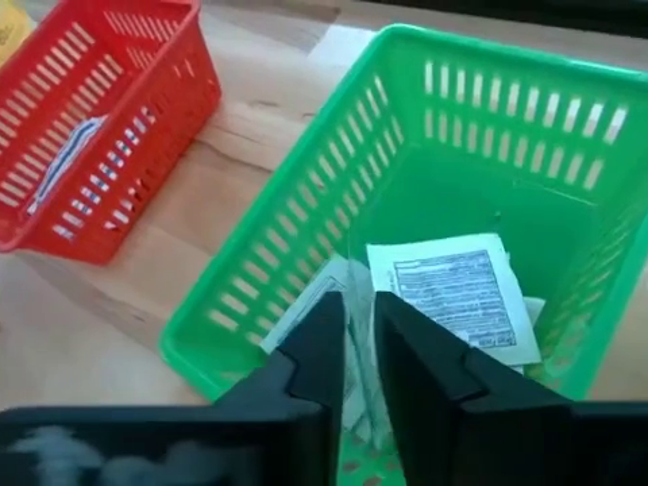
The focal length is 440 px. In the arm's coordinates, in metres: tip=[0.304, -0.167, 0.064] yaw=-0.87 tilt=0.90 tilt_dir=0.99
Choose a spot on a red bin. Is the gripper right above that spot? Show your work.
Red bin: pixel (114, 60)
Where the gripper would land: (415, 373)
Gap right in the picture ≈ -0.178 m
Gap up in the picture ≈ 0.211 m
Picture right, in the arm's axes = (cos(yaw), sin(yaw)) = (cos(-0.87), sin(-0.87)) = (0.645, -0.764)
Picture up, in the arm's axes = (-sin(yaw), cos(yaw)) = (0.764, 0.645)
Move = gap right × picture right + gap up × picture up = -0.178 × (0.645, -0.764) + 0.211 × (0.764, 0.645) = (0.046, 0.272) m
Target = tip + move = (0.304, -0.167) + (0.046, 0.272) = (0.350, 0.105) m
Length of the move = √(0.046² + 0.272²) = 0.276 m
Lined up (within 0.02 m)? 0.276 ≥ 0.02, so no
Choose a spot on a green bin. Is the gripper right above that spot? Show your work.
Green bin: pixel (477, 135)
Where the gripper would land: (415, 373)
Gap right in the picture ≈ 0.038 m
Gap up in the picture ≈ 0.093 m
Picture right, in the arm's axes = (cos(yaw), sin(yaw)) = (cos(-0.87), sin(-0.87)) = (0.645, -0.764)
Picture up, in the arm's axes = (-sin(yaw), cos(yaw)) = (0.764, 0.645)
Move = gap right × picture right + gap up × picture up = 0.038 × (0.645, -0.764) + 0.093 × (0.764, 0.645) = (0.096, 0.031) m
Target = tip + move = (0.304, -0.167) + (0.096, 0.031) = (0.400, -0.136) m
Length of the move = √(0.096² + 0.031²) = 0.101 m
Lined up (within 0.02 m)? 0.101 ≥ 0.02, so no
